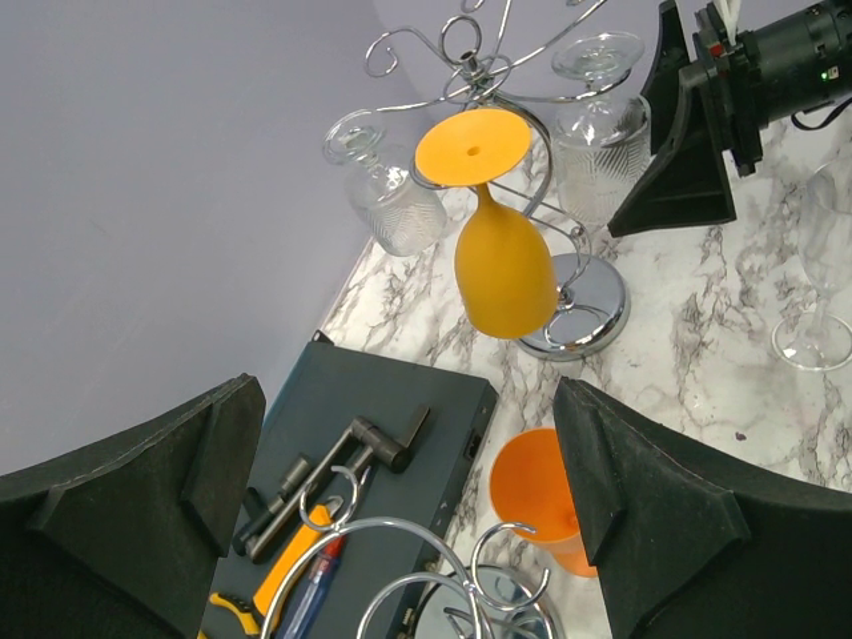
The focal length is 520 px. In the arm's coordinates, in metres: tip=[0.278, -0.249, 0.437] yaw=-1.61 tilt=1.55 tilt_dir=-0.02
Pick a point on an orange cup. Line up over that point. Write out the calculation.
Orange cup: at (530, 491)
Spot straight below the gripper: (623, 619)
Gap right in the image ≈ -0.040 m
Gap up in the image ≈ 0.080 m
Image right, in the arm's axes = (cos(yaw), sin(yaw)) = (cos(-1.61), sin(-1.61)) = (-0.039, -0.999)
Image up, in the arm's axes = (-sin(yaw), cos(yaw)) = (0.999, -0.039)
Move = gap right × image right + gap up × image up = -0.040 × (-0.039, -0.999) + 0.080 × (0.999, -0.039) = (0.081, 0.037) m
Goal = tip + move = (0.278, -0.249) + (0.081, 0.037) = (0.359, -0.212) m
Distance to move = √(0.081² + 0.037²) = 0.089 m
Lined up before moving (within 0.02 m)? 0.089 ≥ 0.02, so no
